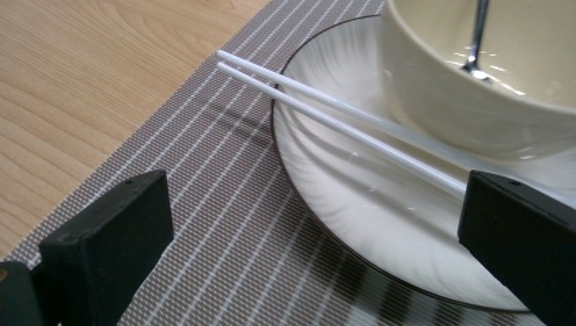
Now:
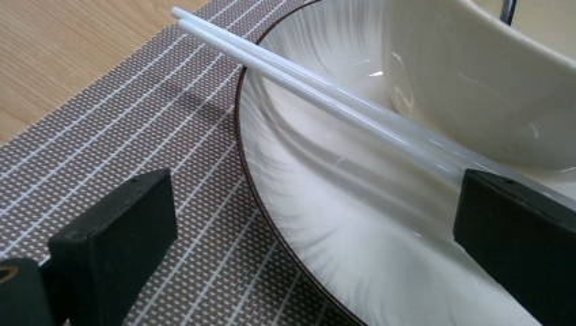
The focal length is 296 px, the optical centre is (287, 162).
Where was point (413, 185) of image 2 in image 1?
[408, 170]
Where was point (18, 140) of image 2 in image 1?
[117, 153]
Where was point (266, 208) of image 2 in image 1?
[298, 190]
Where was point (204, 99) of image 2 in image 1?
[243, 113]
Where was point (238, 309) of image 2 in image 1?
[280, 262]
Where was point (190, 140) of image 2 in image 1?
[236, 146]
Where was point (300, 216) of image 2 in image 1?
[321, 196]
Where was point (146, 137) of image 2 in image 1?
[203, 146]
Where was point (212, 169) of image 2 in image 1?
[254, 166]
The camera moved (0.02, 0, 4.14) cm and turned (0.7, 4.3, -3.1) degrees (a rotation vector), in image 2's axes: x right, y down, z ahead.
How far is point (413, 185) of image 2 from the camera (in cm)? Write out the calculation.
Match in image 1: (408, 170)
Lens distortion: small
With the camera's turn undone = (408, 170) rotated by (-0.7, -4.3, 3.1) degrees = (382, 179)
Disparity in x = 382 − 413 = -31 px
Pixels from centre = 382 − 287 = 95 px
Depth = (focal length × move right − pixels from centre × move ahead) ÷ disparity = (296 × 0.02 − 95 × 4.14) ÷ (-31) = (5.92 − 393.3) ÷ (-31) = -387.38 ÷ (-31) = 12.5 cm
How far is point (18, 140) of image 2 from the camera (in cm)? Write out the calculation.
Match in image 1: (117, 153)
Lens distortion: small
With the camera's turn undone = (117, 153) rotated by (-0.7, -4.3, 3.1) degrees = (87, 146)
Disparity in x = 87 − 18 = 69 px
Pixels from centre = 87 − 287 = -200 px
Depth = (focal length × move right − pixels from centre × move ahead) ÷ disparity = (296 × 0.02 − (-200) × 4.14) ÷ 69 = (5.92 − (-828)) ÷ 69 = 833.92 ÷ 69 = 12.1 cm
